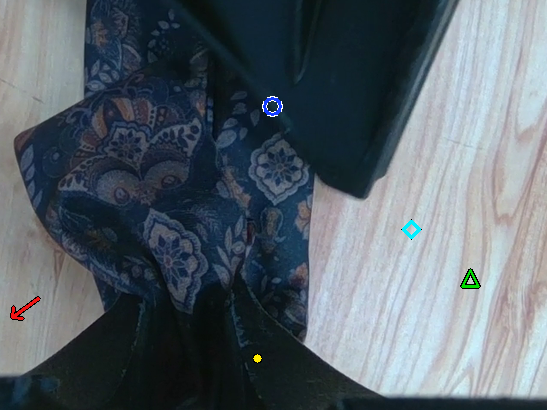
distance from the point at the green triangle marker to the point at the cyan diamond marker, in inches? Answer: ~0.9 inches
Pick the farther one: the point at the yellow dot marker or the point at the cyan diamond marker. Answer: The point at the cyan diamond marker
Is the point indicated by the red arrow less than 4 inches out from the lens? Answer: No
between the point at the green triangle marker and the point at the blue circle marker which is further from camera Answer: The point at the green triangle marker
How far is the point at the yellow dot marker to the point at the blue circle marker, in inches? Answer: ~2.4 inches
